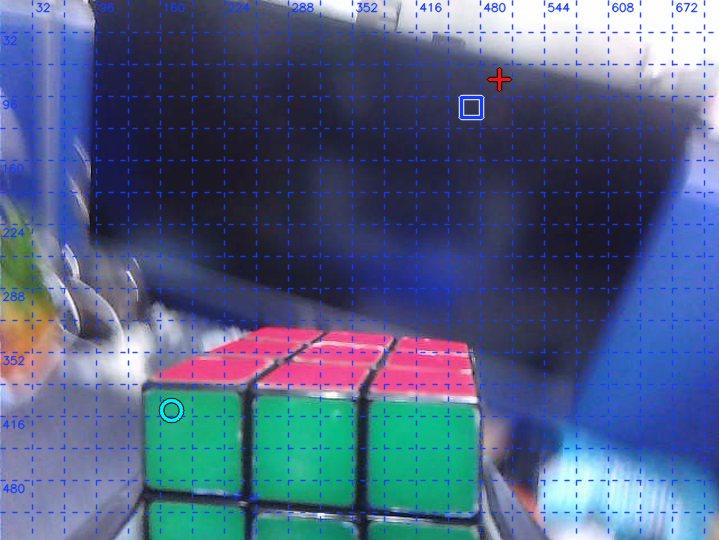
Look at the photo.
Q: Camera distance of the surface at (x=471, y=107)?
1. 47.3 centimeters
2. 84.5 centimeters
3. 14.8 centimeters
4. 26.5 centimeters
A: 1.
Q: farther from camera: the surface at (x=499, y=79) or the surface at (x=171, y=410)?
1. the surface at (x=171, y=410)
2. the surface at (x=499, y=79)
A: 2.
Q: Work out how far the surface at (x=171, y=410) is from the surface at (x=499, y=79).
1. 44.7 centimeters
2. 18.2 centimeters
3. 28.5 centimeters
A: 1.
